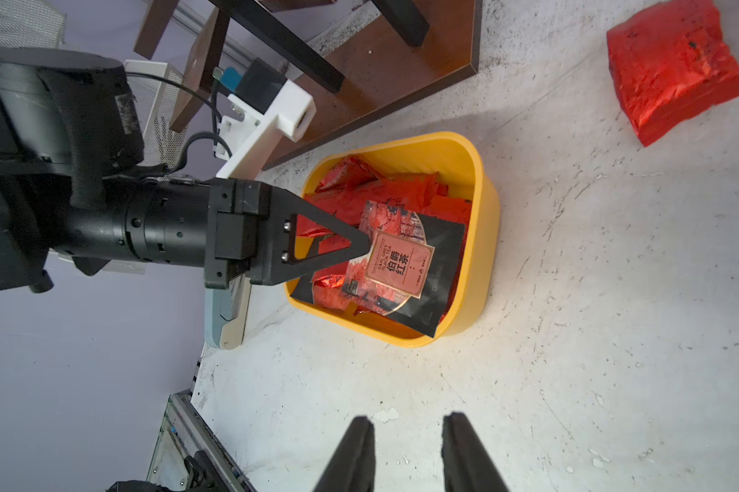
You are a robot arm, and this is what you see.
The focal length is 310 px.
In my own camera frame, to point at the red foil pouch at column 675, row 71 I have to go up.
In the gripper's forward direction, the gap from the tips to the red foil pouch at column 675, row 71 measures 158mm.
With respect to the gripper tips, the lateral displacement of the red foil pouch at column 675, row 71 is 166mm to the right.
